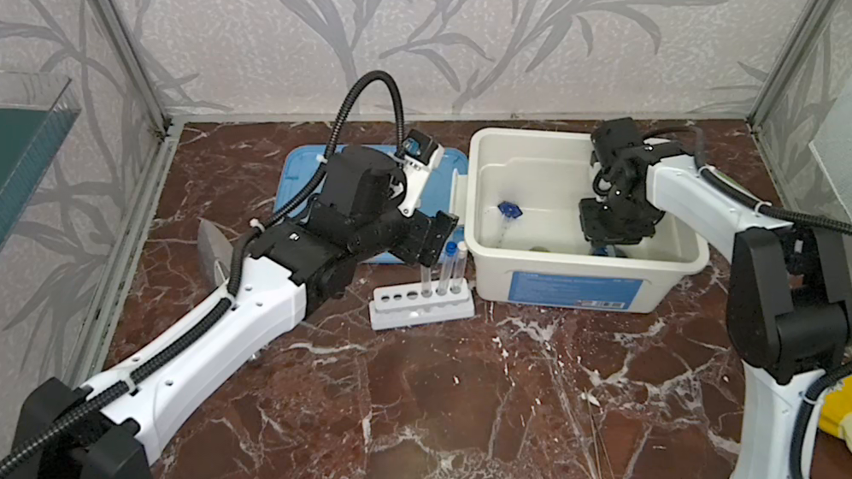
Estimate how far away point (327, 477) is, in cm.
82.8
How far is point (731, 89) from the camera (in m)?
1.248
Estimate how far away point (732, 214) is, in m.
0.614
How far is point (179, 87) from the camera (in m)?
1.230
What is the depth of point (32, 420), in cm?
42.9
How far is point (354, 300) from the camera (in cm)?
99.6
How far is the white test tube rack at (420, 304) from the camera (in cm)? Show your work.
Actual size ≈ 16.2 cm
Edge pixels: (367, 310), (474, 298)
Apparent size = √((474 - 367)² + (310 - 298)²) = 108 px
Focal length ≈ 630 px
Distance = focal length × actual size / apparent size = 630 × 16.2 / 108 = 94.5 cm
